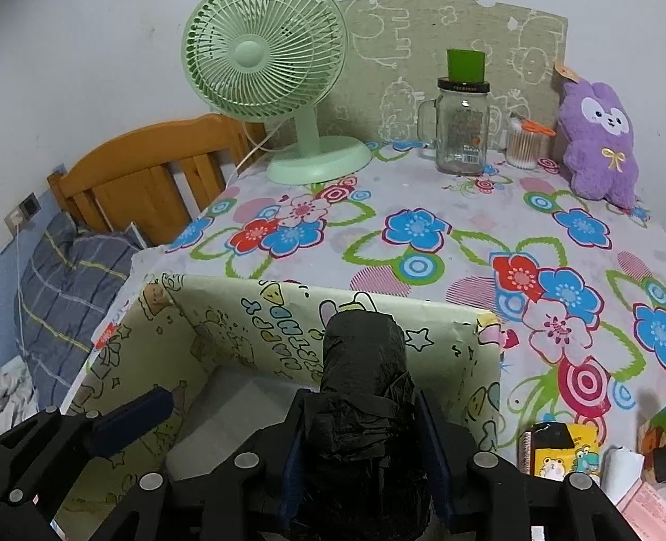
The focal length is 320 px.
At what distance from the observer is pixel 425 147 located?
53.3 centimetres

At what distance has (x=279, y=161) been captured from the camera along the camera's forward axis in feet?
1.697

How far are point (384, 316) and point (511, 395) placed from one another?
0.445 ft

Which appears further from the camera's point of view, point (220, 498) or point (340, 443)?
point (340, 443)

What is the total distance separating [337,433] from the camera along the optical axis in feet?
0.288

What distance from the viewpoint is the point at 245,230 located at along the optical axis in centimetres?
40.2

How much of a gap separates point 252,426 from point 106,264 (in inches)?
32.88

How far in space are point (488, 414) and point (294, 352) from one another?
0.375 feet

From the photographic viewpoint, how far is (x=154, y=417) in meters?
0.134

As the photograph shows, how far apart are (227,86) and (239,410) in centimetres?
37.1

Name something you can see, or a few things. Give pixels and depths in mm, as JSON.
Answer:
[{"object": "white pack", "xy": [231, 420], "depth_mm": 176}, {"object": "yellow packet", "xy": [561, 456], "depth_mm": 127}, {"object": "box", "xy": [483, 378], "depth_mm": 105}]

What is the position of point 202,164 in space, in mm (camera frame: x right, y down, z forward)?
(-306, -254, 687)

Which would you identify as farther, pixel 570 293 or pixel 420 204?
pixel 420 204

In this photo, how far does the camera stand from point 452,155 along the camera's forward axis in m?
0.417

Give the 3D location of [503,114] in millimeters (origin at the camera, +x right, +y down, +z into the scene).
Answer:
(289, -291, 469)

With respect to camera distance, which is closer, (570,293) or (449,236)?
(570,293)

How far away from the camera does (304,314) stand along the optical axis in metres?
0.157

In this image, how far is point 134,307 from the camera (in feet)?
0.553
